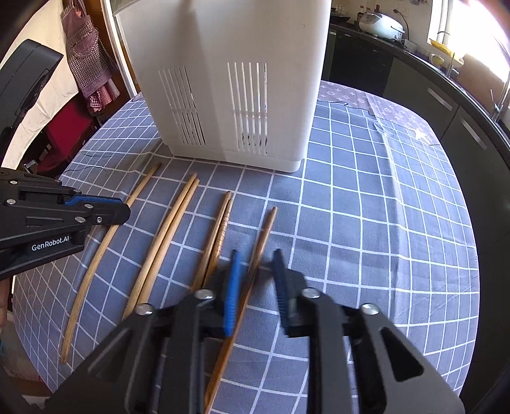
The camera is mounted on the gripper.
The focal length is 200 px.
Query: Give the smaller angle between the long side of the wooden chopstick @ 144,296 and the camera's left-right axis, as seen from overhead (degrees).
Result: approx. 65°
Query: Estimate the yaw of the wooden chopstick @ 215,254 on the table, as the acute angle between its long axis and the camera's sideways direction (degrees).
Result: approx. 77°
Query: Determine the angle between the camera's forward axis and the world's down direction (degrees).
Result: approx. 32°
